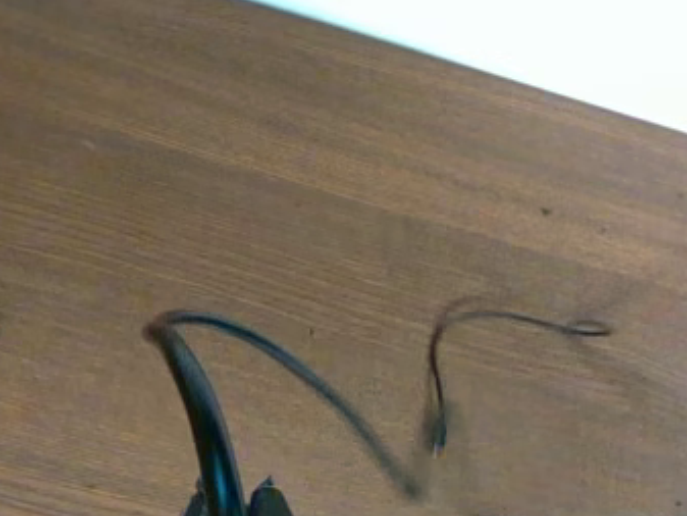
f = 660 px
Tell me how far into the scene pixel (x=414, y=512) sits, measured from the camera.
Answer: Approx. 44.5 cm
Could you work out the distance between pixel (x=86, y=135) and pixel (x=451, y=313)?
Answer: Approx. 29.7 cm
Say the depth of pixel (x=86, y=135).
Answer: Approx. 46.7 cm
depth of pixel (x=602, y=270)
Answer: Approx. 54.7 cm
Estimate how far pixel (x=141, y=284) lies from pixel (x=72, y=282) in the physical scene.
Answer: Approx. 4.7 cm
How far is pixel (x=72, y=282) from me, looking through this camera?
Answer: Approx. 43.0 cm
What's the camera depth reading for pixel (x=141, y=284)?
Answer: Approx. 44.3 cm
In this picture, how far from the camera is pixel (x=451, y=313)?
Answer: Approx. 50.0 cm
